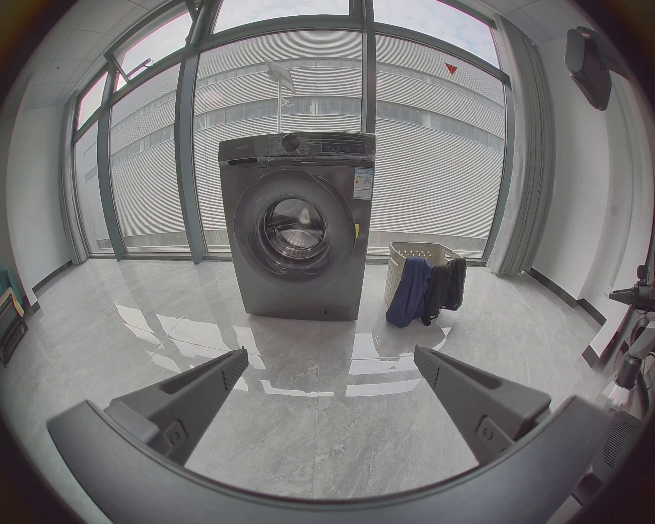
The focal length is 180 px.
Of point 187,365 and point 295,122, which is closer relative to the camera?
point 187,365

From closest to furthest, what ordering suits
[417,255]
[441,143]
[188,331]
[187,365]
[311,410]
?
[311,410], [187,365], [188,331], [417,255], [441,143]

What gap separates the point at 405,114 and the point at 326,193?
1.18 meters

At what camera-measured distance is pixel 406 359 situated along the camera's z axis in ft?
2.18

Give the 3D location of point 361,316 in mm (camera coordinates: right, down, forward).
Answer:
(183, 295, 925)

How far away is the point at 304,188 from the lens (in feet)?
2.00

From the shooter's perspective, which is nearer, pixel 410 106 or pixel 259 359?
pixel 259 359

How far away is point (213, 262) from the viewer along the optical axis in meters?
1.47

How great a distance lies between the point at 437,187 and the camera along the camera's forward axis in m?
1.31

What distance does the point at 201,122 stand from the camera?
1.05m

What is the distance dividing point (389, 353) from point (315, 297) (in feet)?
1.38

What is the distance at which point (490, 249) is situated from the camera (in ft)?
4.82

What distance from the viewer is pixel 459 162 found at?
3.923 feet

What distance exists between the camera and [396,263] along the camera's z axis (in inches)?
33.47

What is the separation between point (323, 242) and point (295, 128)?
3.371ft

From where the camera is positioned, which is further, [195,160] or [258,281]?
[195,160]

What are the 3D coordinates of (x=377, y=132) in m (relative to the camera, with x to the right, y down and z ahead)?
(0.384, -0.982, 1.140)

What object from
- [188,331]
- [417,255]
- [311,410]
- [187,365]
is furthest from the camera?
[417,255]

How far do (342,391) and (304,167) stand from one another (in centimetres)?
80.7

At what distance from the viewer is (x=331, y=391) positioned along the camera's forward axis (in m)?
0.55

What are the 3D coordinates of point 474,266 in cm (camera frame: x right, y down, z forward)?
(153.2, 4.7, 151.8)

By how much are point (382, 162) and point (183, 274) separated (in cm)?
187.4

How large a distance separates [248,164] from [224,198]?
168 mm
